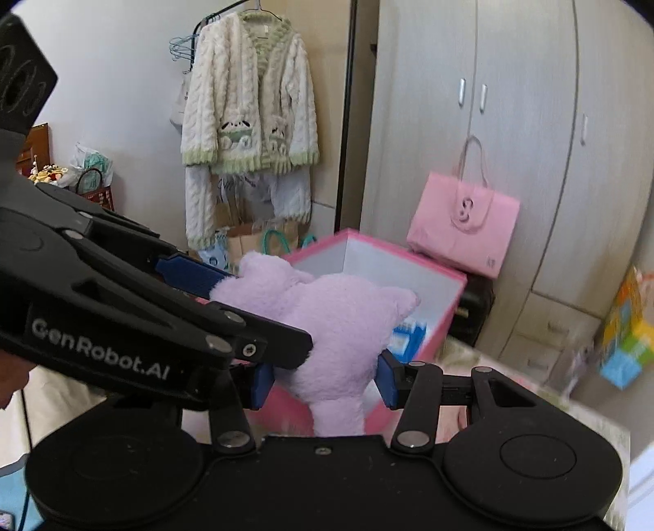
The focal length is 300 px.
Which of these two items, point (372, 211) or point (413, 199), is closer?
point (413, 199)

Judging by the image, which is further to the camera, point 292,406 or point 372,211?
point 372,211

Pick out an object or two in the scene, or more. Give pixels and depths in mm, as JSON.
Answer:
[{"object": "box", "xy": [408, 261], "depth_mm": 428}, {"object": "cream cardigan", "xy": [249, 106], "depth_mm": 920}]

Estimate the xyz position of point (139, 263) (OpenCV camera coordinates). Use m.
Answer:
(-0.095, -0.010, 0.139)

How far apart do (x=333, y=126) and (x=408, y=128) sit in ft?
1.23

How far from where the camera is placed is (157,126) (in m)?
1.21

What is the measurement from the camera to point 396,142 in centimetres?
96.3

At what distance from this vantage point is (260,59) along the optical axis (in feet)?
2.88

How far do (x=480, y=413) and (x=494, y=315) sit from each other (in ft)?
3.71

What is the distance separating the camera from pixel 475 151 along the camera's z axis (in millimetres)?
829

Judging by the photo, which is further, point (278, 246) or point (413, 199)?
point (278, 246)

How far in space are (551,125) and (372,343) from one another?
0.99 m

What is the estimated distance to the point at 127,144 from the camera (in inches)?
44.55

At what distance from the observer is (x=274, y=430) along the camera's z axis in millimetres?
275

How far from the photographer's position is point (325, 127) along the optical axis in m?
1.19

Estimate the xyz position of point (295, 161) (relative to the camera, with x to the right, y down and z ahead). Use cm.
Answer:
(-10.7, -48.3, 114.1)

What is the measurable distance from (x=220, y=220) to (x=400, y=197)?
96.0 cm

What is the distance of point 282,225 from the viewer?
1.29 m
